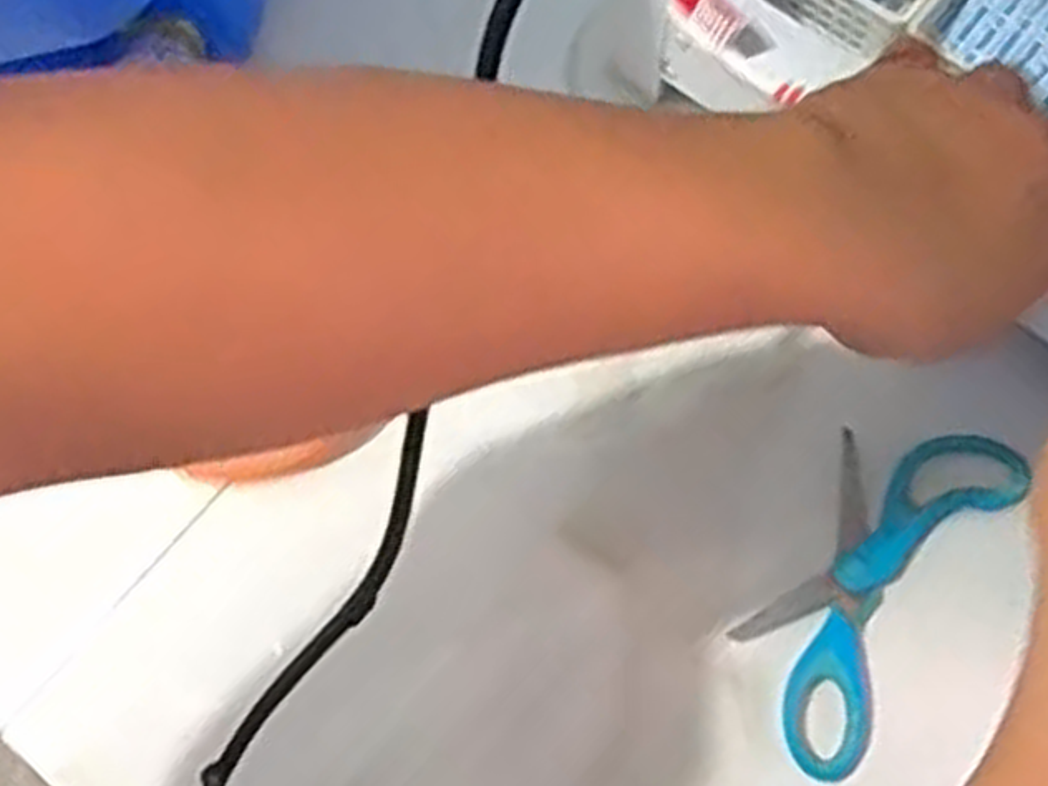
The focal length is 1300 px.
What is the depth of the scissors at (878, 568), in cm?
48.6
